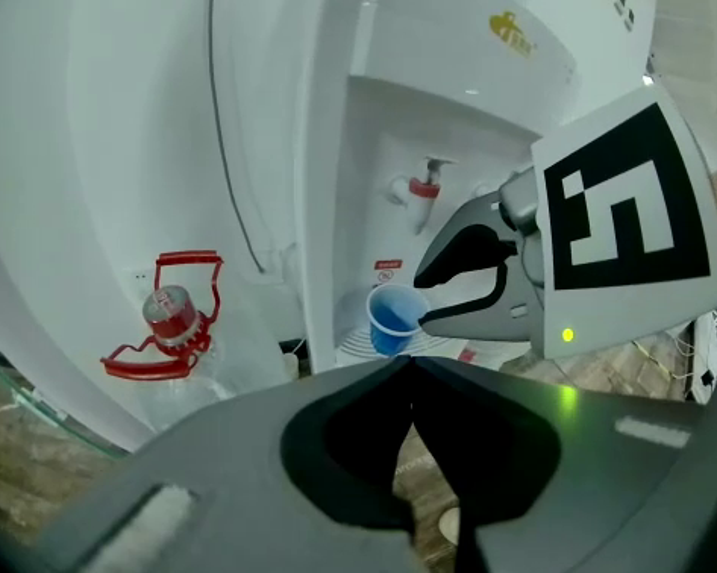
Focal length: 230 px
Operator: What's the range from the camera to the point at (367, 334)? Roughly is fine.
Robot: 32 cm.
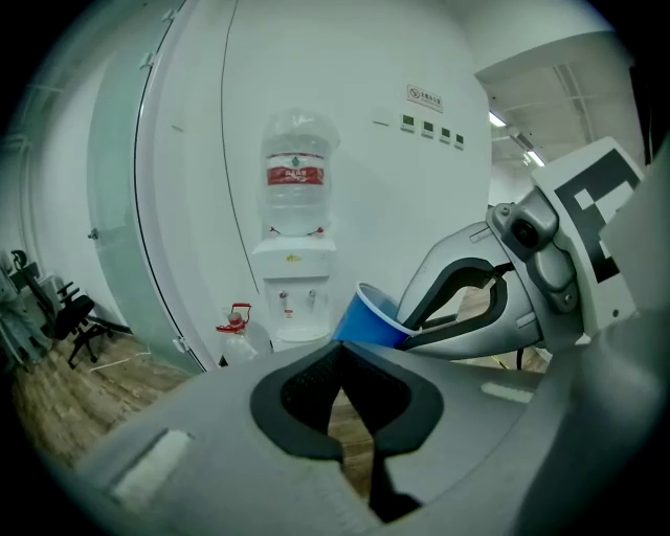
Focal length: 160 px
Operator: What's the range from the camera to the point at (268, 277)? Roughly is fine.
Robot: 53 cm.
